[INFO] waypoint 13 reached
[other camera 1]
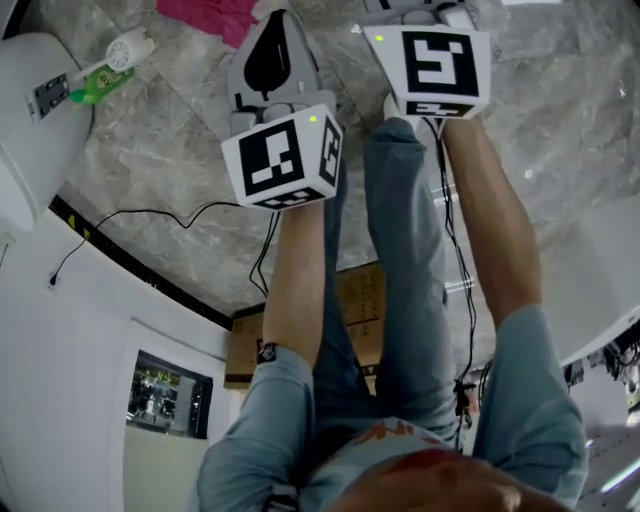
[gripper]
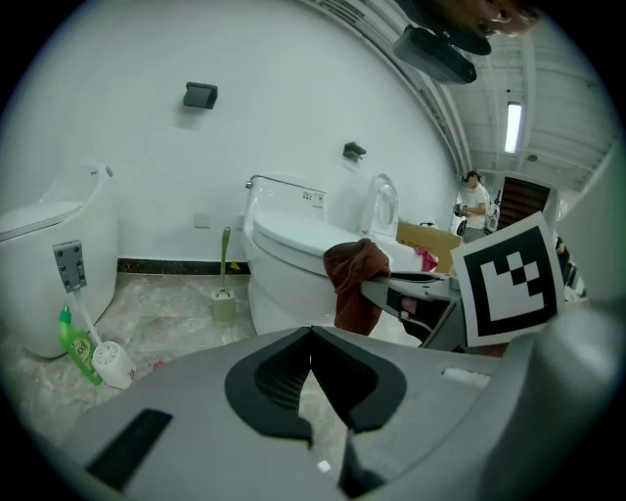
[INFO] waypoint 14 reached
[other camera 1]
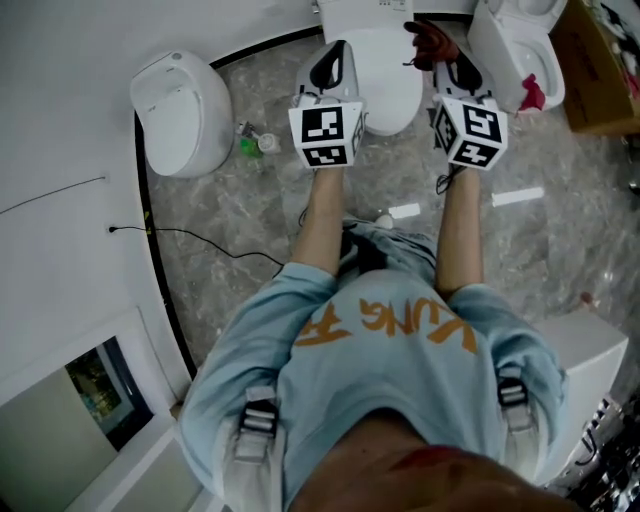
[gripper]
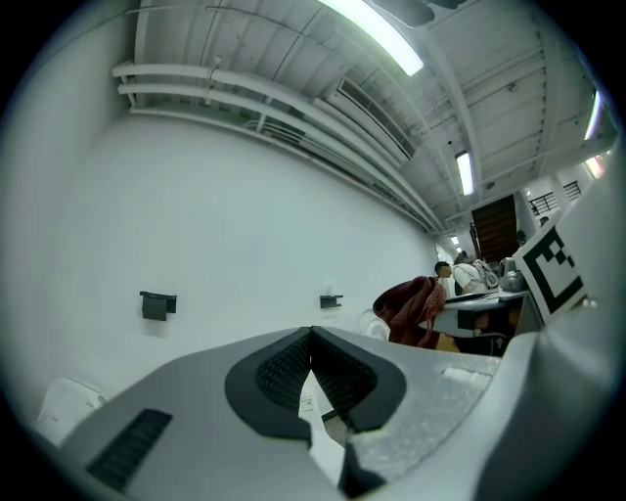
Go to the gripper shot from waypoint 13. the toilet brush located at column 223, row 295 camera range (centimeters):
54.9
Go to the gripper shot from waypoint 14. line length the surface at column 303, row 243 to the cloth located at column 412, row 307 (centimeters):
108.3
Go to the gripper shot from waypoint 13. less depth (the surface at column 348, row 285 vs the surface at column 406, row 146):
surface at column 348, row 285
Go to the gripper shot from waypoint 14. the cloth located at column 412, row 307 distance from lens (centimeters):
13.0
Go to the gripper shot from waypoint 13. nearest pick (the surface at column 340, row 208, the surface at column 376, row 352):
surface at column 376, row 352
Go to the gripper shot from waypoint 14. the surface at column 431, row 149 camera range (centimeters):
148.6
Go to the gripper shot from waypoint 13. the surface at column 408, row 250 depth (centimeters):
79.0
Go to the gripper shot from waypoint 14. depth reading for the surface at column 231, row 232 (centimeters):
90.4
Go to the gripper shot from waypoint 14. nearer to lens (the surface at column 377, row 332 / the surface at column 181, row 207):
surface at column 181, row 207
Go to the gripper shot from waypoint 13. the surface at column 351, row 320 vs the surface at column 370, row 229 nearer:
surface at column 351, row 320
